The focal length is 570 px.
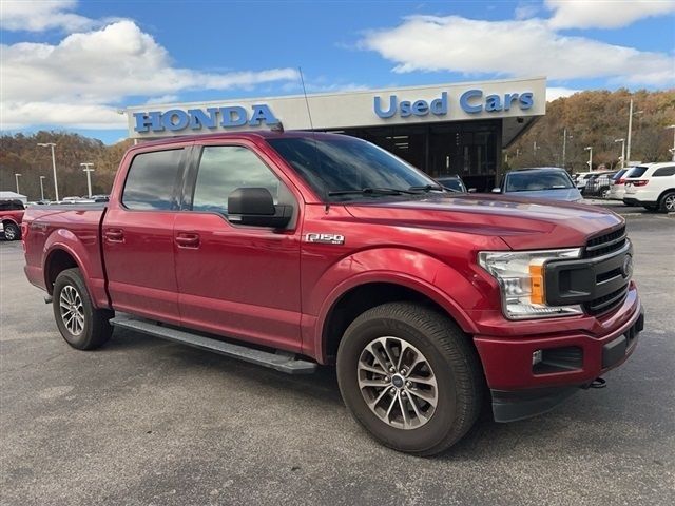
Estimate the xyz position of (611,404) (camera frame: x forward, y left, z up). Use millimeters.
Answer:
(3816, -1827, -1011)

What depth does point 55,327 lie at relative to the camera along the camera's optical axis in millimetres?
6801

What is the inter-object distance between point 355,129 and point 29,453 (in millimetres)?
22298

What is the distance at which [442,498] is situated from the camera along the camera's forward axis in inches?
111

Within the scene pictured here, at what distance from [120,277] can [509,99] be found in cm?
1903

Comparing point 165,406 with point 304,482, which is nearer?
point 304,482

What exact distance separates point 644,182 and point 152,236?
796 inches

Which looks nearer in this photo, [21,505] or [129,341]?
[21,505]

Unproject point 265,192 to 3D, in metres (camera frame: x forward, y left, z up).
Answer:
(3.49, 0.44, 0.37)

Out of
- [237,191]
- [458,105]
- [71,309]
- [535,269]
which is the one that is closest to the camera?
[535,269]

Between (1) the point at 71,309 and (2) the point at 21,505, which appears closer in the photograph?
(2) the point at 21,505

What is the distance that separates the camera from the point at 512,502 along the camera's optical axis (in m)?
2.75

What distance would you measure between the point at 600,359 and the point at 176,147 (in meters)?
3.48

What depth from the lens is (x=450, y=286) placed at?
9.59 feet

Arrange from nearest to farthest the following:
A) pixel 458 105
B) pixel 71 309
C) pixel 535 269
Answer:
1. pixel 535 269
2. pixel 71 309
3. pixel 458 105

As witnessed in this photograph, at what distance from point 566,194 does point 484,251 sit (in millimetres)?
10223

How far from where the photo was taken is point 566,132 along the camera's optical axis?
76250 mm

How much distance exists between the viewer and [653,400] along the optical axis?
386cm

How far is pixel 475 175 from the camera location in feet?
94.0

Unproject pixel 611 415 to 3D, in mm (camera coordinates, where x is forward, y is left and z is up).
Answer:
(3643, -1744, -1038)

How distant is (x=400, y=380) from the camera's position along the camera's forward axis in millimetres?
3230

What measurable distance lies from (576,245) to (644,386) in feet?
6.16

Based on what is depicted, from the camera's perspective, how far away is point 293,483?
3020 millimetres
